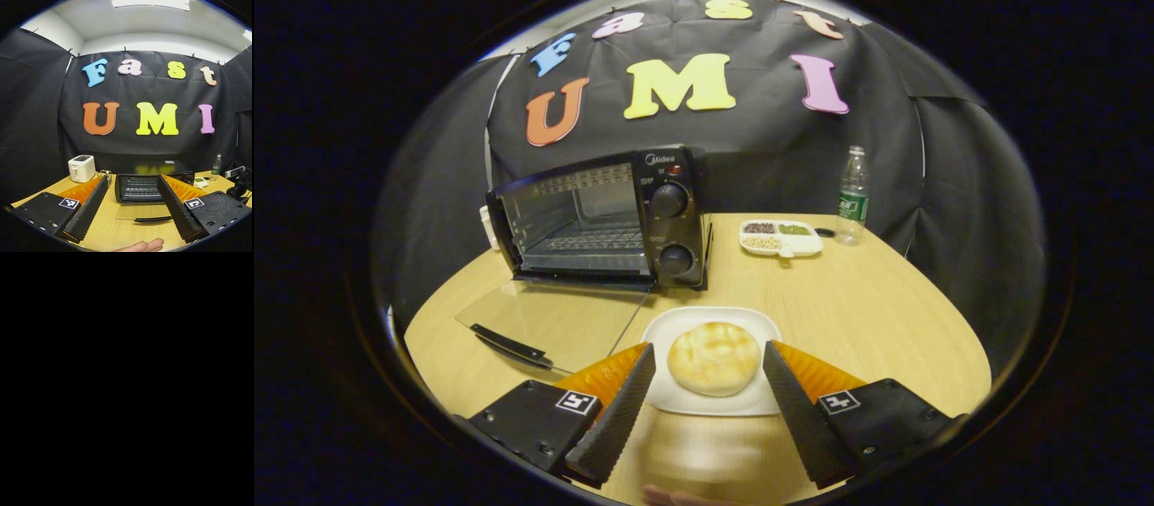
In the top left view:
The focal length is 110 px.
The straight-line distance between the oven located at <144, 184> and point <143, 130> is 43 cm.
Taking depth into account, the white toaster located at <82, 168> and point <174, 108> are 80 cm apart.
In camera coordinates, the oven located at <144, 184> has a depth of 51 cm.
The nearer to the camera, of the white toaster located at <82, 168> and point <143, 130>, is the white toaster located at <82, 168>.
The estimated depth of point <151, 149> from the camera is 77 cm.
